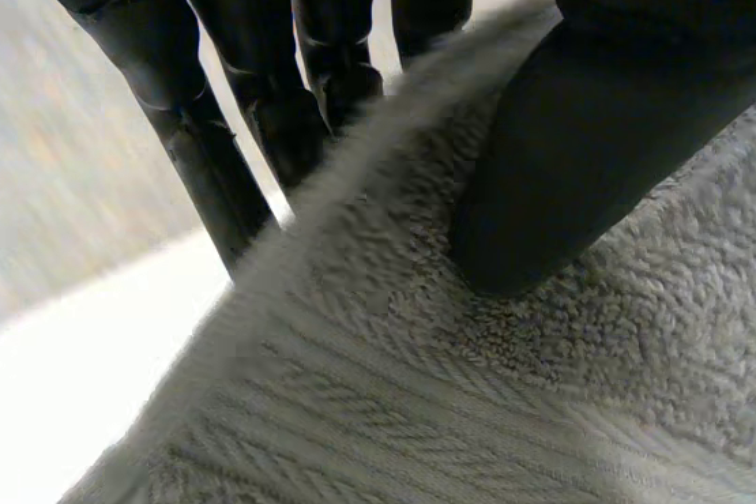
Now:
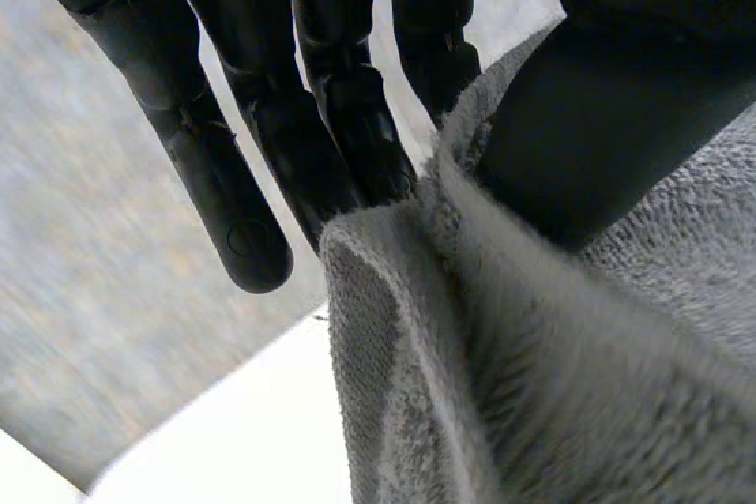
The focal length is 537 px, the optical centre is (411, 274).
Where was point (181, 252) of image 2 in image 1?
[41, 131]
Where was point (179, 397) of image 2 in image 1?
[20, 298]
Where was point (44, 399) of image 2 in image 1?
out of view
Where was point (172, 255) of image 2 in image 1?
[29, 132]
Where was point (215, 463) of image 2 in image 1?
[28, 365]
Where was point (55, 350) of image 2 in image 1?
out of view
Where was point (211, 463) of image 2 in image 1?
[24, 365]
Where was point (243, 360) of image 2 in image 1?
[104, 270]
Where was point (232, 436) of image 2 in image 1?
[59, 341]
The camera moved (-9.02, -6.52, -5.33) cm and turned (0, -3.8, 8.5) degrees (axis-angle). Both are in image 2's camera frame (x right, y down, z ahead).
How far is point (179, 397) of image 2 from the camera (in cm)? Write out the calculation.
Match in image 1: (20, 298)
Lens distortion: small
Corrected for the turn = (20, 298) rotated by (0, 3.8, -8.5) degrees = (79, 349)
Shift in x = 79 - 179 = -100 px
Pixels from centre = 79 - 411 = -332 px
Depth = (focal length * move right - pixels from centre * move ahead) / shift = (537 * (-9.02) - (-332) * (-5.33)) / (-100) = (-4843.74 - 1769.56) / (-100) = -6613.3 / (-100) = 66.1 cm
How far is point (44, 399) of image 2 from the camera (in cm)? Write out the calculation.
Match in image 1: out of view, so can't triangulate
Depth by eye ~ 59.4 cm
